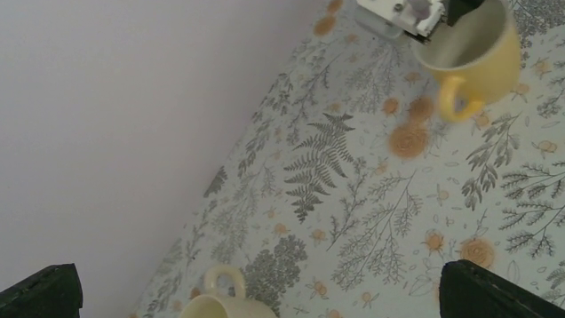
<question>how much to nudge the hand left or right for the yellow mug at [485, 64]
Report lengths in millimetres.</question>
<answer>right by 203 millimetres</answer>
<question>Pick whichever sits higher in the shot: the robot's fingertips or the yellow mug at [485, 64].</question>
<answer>the yellow mug at [485, 64]</answer>
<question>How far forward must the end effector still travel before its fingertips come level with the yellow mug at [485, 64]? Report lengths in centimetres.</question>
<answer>26.8 centimetres</answer>
